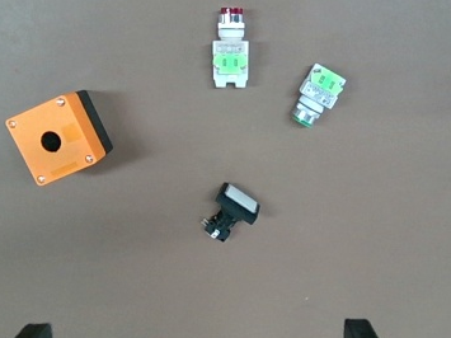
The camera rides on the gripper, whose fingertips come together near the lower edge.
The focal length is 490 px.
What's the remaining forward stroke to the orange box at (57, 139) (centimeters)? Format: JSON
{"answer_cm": 35}
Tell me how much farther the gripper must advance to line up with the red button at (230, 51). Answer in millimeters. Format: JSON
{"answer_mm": 361}
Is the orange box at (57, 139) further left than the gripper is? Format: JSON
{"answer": true}
